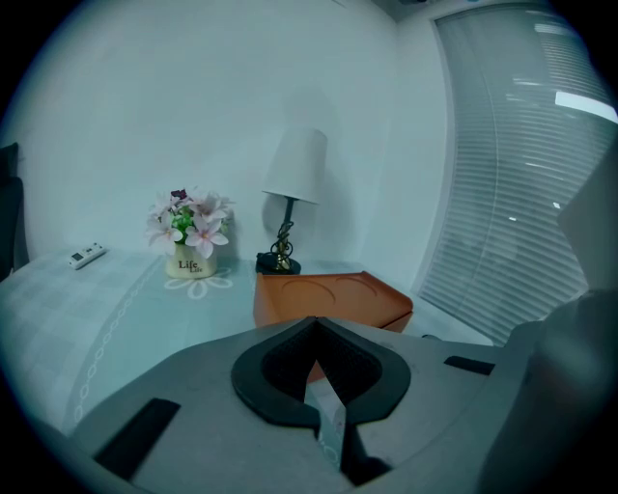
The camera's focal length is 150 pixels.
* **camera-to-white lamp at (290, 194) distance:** 11.4 inches.
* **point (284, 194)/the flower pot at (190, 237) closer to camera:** The flower pot at (190, 237).
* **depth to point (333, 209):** 20.7 inches.
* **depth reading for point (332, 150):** 17.6 inches.
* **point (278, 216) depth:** 17.3 inches.
